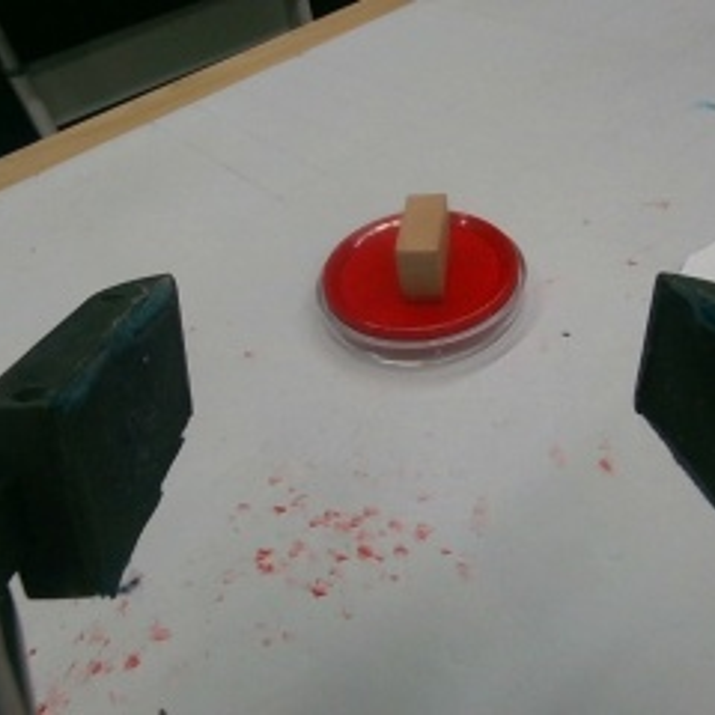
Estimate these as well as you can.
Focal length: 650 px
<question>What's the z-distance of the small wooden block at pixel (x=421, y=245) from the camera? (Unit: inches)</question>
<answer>Depth: 9 inches.</answer>
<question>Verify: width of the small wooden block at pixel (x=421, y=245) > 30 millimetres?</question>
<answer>no</answer>
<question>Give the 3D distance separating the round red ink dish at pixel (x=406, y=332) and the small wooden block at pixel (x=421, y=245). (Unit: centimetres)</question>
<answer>Looks like 3 centimetres.</answer>
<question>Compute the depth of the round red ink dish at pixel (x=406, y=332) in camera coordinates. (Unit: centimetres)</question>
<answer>Close to 23 centimetres.</answer>
